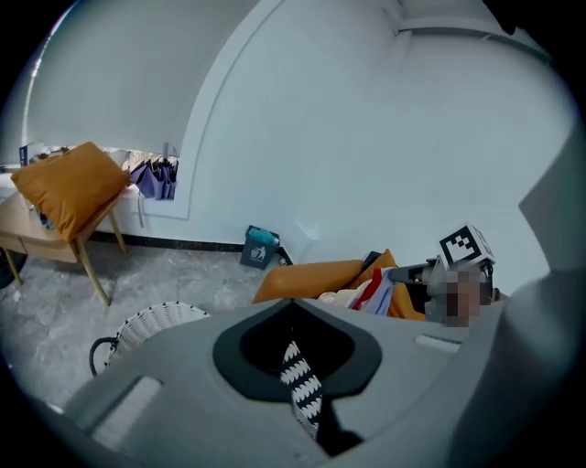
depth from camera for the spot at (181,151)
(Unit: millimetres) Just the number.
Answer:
562
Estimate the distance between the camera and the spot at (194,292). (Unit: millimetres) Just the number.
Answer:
706
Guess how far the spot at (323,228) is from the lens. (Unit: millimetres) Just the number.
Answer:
1119
